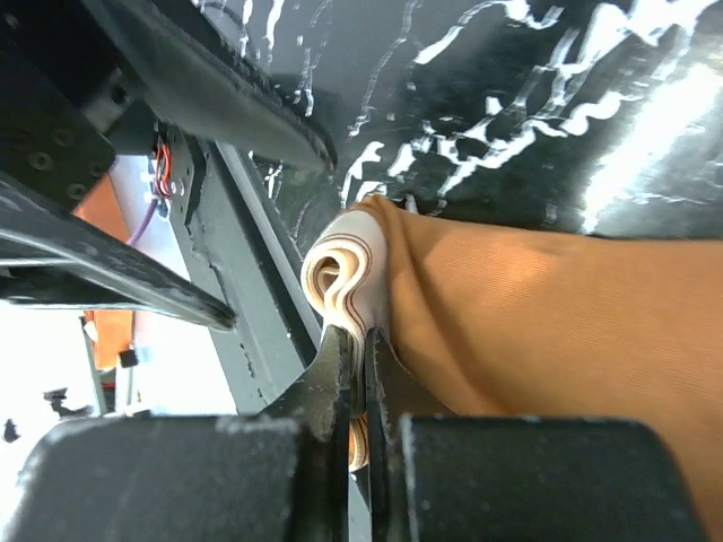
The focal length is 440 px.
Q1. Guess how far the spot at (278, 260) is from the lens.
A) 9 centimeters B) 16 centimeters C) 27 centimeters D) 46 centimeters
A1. C

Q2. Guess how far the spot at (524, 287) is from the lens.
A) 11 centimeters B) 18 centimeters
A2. A

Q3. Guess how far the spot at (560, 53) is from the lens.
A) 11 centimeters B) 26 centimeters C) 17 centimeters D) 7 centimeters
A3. A

